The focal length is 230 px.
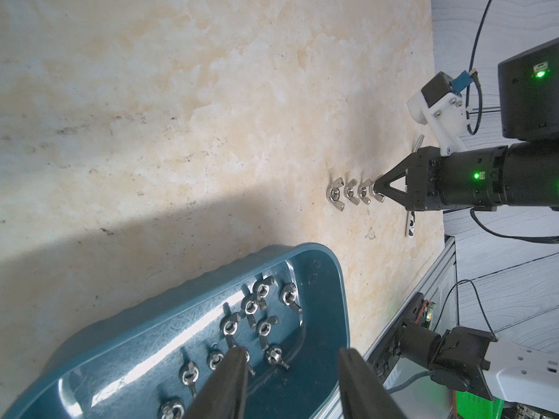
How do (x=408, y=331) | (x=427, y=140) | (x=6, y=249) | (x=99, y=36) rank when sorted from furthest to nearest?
(x=427, y=140) > (x=408, y=331) > (x=99, y=36) > (x=6, y=249)

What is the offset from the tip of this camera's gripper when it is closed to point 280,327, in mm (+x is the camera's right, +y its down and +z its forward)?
(0, 73, 171)

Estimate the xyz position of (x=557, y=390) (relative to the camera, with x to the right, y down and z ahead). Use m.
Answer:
(0.327, 0.199, 0.261)

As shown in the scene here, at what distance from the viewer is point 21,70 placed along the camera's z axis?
0.463 feet

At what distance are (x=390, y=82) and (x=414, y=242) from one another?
287mm

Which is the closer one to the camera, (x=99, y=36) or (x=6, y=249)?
(x=6, y=249)

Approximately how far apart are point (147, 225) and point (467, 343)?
1.522 ft

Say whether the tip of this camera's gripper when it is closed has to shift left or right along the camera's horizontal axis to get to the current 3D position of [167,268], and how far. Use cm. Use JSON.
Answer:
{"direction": "left", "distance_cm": 9.4}

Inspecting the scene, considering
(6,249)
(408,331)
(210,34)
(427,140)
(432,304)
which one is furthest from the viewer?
(432,304)

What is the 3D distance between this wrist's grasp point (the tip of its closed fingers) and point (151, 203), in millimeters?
148

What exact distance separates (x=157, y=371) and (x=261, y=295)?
10.5 cm

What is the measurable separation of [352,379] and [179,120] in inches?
7.80

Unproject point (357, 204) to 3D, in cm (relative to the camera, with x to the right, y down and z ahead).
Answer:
(11.0, -0.6, 33.0)

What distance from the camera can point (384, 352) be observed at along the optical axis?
0.41 m

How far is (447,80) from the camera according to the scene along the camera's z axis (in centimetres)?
26.5

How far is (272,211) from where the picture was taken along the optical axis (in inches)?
10.01

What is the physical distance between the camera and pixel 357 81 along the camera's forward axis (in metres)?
0.33

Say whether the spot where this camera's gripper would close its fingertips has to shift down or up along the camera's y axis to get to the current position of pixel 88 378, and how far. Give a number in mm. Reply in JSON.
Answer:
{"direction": "down", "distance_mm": 59}

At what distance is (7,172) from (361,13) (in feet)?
1.30

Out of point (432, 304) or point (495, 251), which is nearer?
point (432, 304)

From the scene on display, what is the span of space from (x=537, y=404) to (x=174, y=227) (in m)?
0.48

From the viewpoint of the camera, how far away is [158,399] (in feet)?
0.64

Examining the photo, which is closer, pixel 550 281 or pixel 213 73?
pixel 213 73

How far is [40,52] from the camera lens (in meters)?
0.15

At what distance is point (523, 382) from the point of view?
0.28m

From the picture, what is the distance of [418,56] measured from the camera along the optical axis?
0.42 meters

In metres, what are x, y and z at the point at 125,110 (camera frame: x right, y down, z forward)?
(-0.110, -0.066, 0.172)
